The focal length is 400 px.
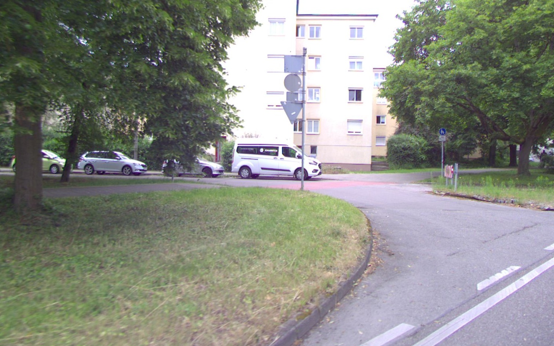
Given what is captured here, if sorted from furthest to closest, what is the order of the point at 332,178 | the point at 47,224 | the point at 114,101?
the point at 332,178 → the point at 47,224 → the point at 114,101

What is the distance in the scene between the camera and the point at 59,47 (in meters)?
5.27

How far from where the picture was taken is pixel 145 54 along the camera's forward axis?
548 centimetres

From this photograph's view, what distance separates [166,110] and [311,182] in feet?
47.0

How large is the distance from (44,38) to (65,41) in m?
0.25

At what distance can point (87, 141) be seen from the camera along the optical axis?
55.2ft

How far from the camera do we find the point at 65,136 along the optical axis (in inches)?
622

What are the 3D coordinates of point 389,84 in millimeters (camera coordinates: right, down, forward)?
(6052, -4621, 21476)

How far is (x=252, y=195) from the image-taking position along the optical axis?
11.1m

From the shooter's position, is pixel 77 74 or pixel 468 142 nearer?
pixel 77 74

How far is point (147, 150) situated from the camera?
19.9ft

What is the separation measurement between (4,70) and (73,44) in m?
1.10

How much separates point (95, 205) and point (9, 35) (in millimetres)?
5256

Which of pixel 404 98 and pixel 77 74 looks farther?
pixel 404 98

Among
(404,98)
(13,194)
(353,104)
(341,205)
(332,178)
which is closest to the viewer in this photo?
(13,194)

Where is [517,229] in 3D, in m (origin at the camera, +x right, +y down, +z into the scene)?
(4.95, 1.11, 8.47)

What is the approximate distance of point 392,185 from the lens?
18637mm

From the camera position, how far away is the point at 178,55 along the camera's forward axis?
569 centimetres

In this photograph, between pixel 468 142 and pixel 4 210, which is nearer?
pixel 4 210

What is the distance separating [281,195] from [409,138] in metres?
30.1

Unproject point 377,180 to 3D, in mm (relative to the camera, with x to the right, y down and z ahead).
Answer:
(5494, 396, 21959)

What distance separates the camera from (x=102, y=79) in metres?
5.21

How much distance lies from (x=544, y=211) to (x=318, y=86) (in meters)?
27.7
